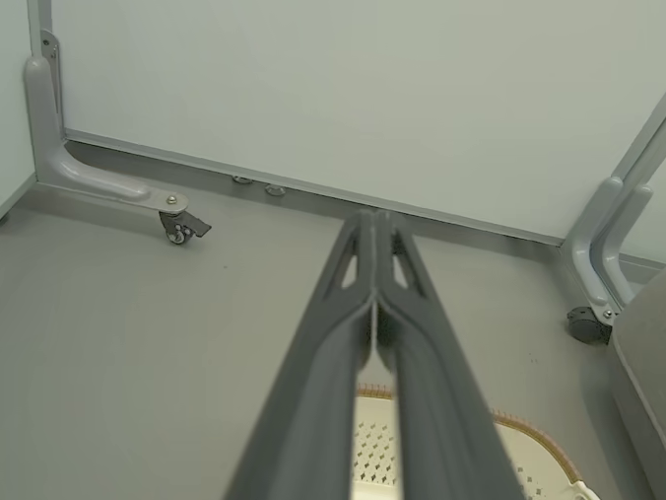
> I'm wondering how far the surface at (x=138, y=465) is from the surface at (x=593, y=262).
84 cm
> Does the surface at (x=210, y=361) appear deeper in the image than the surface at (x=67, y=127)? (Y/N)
N
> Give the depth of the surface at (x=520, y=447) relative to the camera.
50 cm
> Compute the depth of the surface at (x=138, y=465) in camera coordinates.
54 cm
